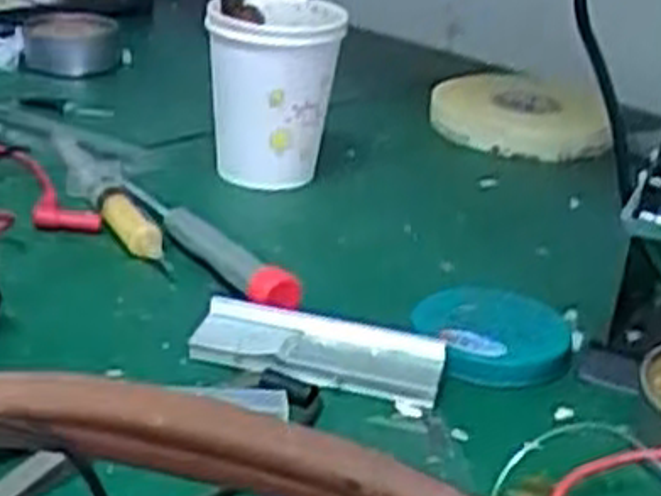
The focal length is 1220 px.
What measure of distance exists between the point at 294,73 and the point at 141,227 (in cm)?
12.6

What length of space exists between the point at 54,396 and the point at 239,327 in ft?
0.733

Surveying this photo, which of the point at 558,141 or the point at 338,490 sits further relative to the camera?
the point at 558,141

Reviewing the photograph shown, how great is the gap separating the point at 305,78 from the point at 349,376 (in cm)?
20.8

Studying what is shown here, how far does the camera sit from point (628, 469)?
430 mm

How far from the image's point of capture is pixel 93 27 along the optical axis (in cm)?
83.4

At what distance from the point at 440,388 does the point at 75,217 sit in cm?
21.6

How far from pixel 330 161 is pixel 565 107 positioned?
165 millimetres

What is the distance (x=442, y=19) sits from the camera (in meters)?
1.068

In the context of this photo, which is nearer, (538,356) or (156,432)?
(156,432)

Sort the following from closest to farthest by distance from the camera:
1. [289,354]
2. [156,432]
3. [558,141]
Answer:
[156,432]
[289,354]
[558,141]

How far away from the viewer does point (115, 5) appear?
105.2 cm

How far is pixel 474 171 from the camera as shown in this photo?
2.336 ft

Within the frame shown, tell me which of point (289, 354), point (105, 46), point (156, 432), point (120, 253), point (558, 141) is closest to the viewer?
point (156, 432)

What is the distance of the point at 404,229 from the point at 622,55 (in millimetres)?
140

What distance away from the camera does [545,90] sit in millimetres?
795

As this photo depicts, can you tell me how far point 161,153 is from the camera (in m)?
0.705

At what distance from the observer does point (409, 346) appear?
47.6 centimetres

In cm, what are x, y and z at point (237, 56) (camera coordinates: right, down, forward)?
(-4.9, -10.1, 64.5)

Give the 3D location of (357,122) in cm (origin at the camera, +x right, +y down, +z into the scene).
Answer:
(1.6, -7.7, 75.5)

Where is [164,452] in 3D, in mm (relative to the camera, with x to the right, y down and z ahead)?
(-37, 46, 270)

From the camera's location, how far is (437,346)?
47.4 cm

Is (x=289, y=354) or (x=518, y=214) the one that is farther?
(x=518, y=214)
